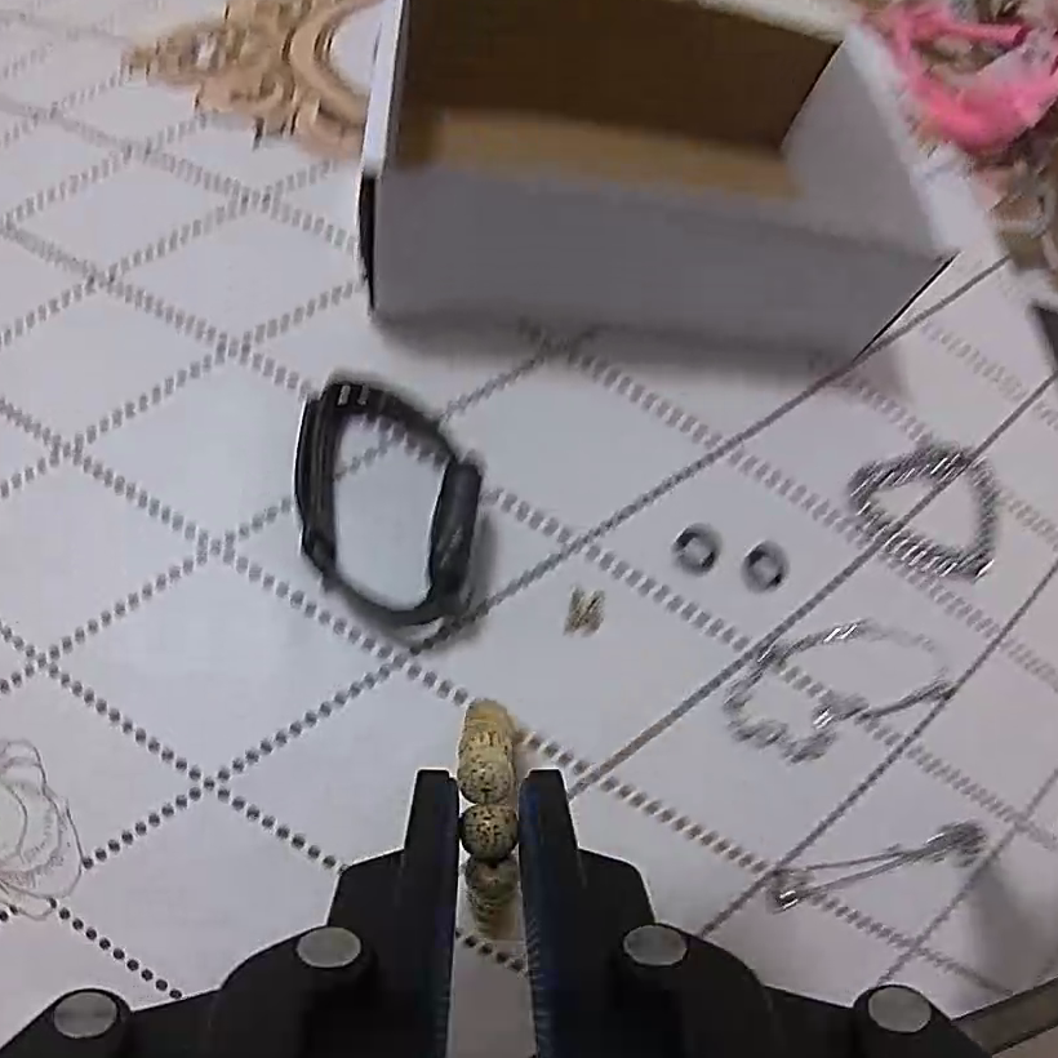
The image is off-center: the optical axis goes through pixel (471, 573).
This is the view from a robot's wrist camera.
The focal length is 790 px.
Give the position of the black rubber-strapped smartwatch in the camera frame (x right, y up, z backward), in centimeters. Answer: (-4.4, 6.3, -26.0)
